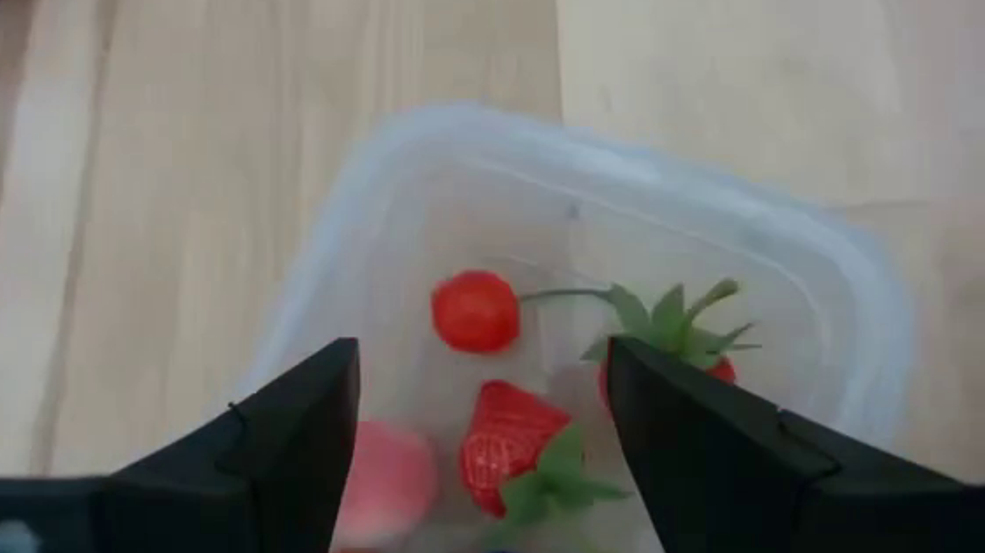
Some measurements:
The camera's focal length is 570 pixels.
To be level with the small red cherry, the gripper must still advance 45 mm.
